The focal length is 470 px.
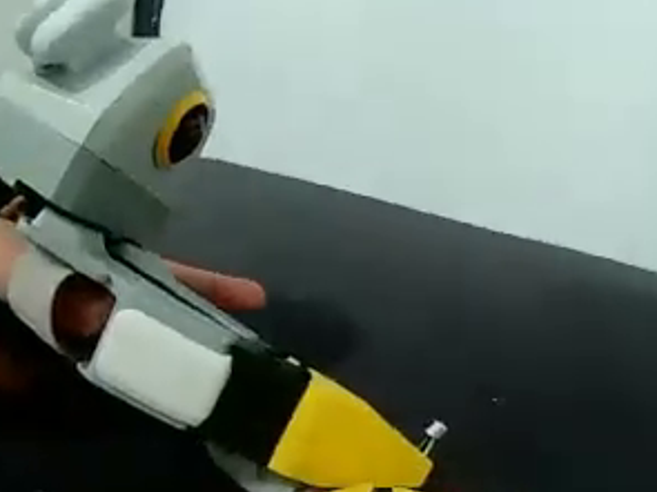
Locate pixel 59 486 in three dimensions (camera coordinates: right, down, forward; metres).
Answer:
(-0.101, 0.084, 0.133)

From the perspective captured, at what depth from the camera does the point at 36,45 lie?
0.340 feet

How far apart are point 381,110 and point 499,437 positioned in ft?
1.297

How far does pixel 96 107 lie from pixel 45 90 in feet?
0.068

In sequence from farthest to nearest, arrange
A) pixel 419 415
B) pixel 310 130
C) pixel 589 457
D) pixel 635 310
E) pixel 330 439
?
pixel 310 130, pixel 635 310, pixel 419 415, pixel 589 457, pixel 330 439

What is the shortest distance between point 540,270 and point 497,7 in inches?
9.46

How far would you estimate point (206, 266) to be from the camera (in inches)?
12.92

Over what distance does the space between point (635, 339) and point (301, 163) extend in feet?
1.510

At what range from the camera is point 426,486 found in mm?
139

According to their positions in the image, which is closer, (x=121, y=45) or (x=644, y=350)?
(x=121, y=45)

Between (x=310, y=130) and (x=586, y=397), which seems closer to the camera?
(x=586, y=397)

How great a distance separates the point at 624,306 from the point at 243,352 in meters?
0.259

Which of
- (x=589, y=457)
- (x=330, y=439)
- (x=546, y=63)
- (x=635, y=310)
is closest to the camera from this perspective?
(x=330, y=439)

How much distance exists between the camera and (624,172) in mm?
322

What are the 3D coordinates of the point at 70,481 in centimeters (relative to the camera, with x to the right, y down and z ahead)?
(-9.7, 8.3, 13.6)

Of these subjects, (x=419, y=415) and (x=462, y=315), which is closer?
(x=419, y=415)

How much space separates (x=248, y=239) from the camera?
38.3 centimetres

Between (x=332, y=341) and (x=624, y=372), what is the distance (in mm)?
149

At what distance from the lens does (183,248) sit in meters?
0.365

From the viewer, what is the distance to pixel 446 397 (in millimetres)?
187

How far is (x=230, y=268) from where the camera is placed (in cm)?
32.5

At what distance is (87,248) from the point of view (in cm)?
11.2

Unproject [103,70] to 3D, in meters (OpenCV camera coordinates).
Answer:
(-0.065, -0.050, 0.116)
